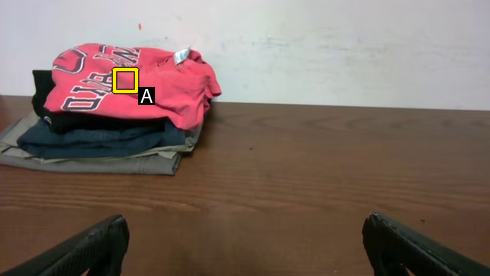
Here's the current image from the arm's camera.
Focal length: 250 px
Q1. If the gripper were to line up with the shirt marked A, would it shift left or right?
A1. left

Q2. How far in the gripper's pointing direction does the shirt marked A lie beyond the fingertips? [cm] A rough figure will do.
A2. 29

